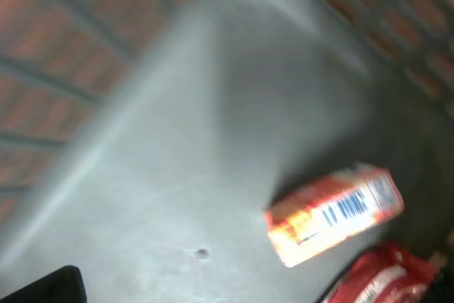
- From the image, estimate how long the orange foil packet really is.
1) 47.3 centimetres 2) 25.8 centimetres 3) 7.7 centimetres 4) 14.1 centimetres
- 3) 7.7 centimetres
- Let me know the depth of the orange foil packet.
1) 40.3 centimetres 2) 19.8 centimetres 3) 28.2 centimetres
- 2) 19.8 centimetres
